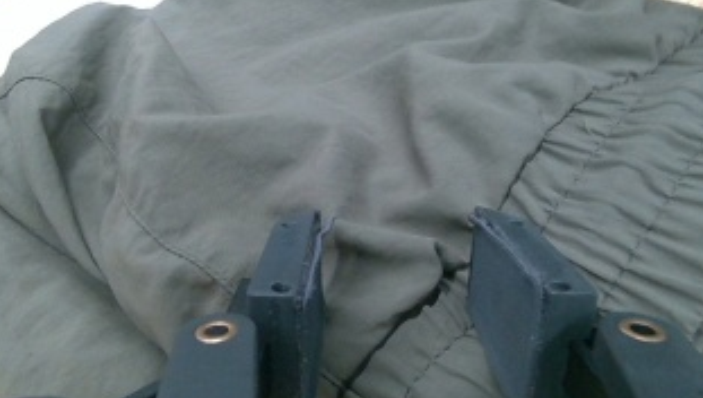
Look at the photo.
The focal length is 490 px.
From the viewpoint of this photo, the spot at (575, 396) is 69 millimetres away.
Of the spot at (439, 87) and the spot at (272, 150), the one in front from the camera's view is the spot at (272, 150).
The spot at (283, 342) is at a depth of 72 millimetres.
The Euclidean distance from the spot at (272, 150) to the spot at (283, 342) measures 75 millimetres.
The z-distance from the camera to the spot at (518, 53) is 188 millimetres.
